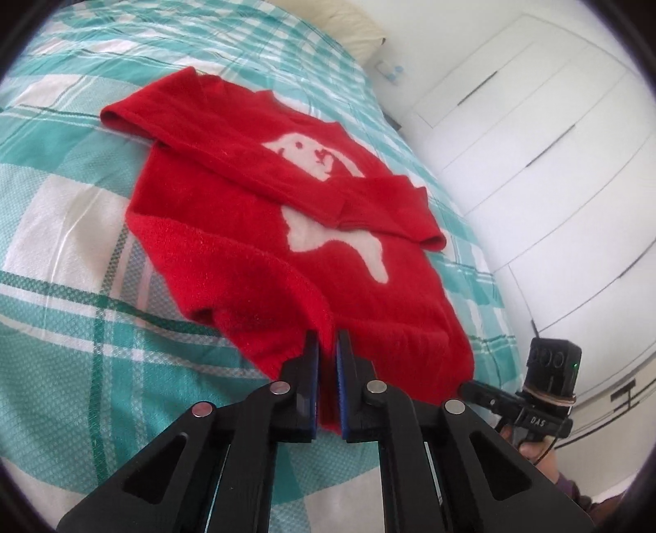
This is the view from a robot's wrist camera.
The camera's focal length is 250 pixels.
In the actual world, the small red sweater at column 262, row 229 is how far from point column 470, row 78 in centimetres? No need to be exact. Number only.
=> 226
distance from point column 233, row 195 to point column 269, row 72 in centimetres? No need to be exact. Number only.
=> 45
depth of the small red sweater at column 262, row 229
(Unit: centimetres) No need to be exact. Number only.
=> 18
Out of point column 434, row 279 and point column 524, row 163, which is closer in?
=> point column 434, row 279
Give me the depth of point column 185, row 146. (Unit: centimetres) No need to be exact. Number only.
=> 17
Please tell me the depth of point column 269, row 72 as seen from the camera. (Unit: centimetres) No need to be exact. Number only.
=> 42
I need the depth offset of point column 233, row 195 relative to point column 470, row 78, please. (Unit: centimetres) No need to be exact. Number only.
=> -114
